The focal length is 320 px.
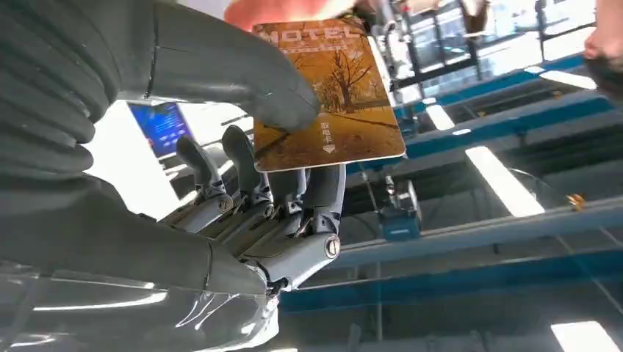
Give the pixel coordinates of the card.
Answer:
[327, 96]

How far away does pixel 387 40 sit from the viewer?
6.656ft
